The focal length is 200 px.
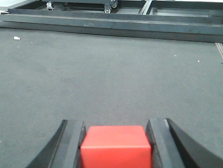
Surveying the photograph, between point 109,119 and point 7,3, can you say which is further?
point 7,3

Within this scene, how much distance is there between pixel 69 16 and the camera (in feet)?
4.076

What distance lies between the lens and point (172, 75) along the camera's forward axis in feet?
2.321

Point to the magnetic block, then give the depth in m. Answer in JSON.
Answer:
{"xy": [116, 151], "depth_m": 0.096}

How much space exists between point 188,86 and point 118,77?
0.785 feet

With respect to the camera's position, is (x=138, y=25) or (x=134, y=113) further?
(x=138, y=25)

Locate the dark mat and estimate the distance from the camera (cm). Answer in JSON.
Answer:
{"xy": [105, 77], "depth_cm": 70.8}

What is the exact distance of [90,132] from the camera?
0.111 m

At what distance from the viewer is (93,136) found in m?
0.107

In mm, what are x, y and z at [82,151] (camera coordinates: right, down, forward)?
(-14, 32, 96)

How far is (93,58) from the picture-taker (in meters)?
0.838

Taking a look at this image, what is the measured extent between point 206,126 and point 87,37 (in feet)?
2.391

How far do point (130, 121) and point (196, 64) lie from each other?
0.405 meters

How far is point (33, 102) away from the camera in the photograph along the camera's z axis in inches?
23.80

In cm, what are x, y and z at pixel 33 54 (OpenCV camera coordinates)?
(-34.5, -13.0, 88.2)

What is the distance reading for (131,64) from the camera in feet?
2.576

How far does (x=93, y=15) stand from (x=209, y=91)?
0.851 m

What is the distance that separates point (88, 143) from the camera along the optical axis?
0.098 meters
